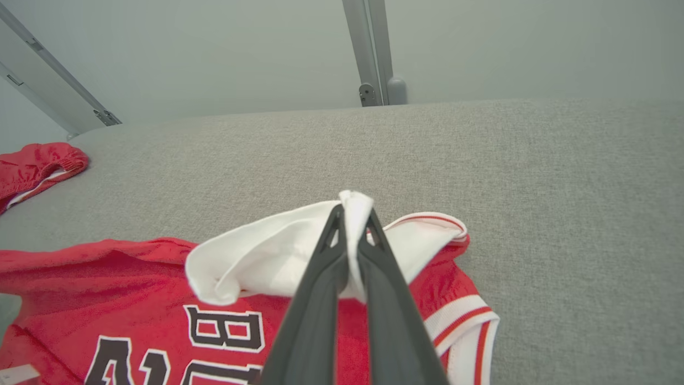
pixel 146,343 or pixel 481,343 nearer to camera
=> Pixel 481,343.
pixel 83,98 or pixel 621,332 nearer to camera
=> Pixel 621,332.
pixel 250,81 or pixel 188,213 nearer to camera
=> Pixel 188,213.
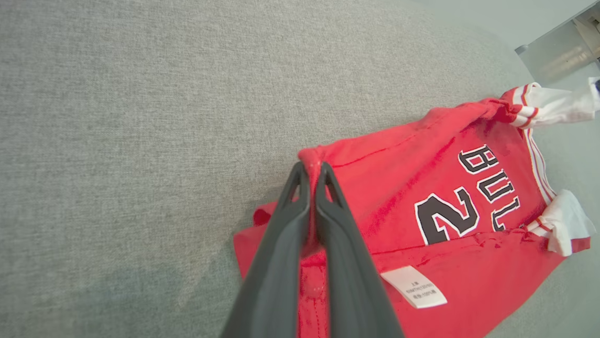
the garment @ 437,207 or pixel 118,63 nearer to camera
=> Pixel 118,63.
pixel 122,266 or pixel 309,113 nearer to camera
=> Pixel 122,266.
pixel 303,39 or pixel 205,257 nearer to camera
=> Pixel 205,257.
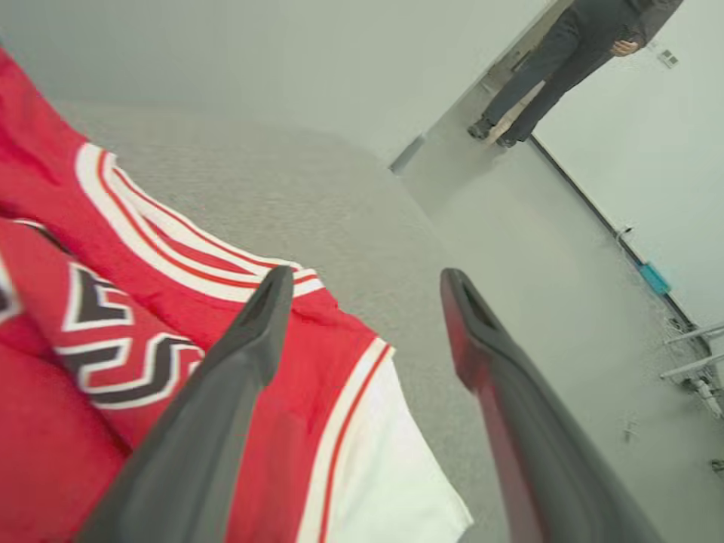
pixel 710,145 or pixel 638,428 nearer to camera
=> Pixel 638,428.
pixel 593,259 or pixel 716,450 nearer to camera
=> Pixel 716,450.
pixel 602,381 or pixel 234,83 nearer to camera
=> Pixel 234,83.
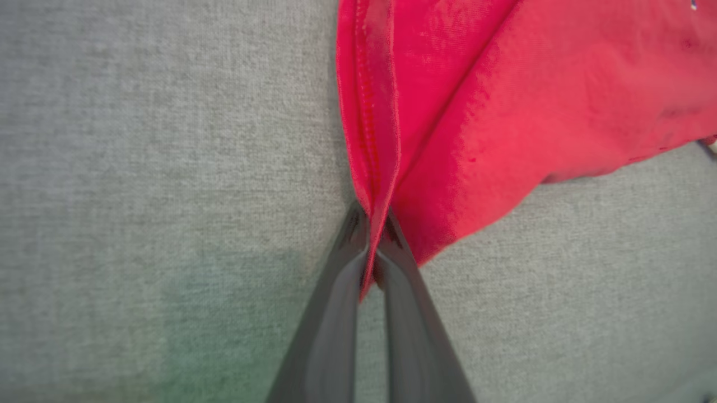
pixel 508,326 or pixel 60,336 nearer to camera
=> Pixel 60,336.
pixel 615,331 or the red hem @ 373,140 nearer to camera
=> The red hem @ 373,140.
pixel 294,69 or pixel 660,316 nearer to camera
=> Pixel 294,69.
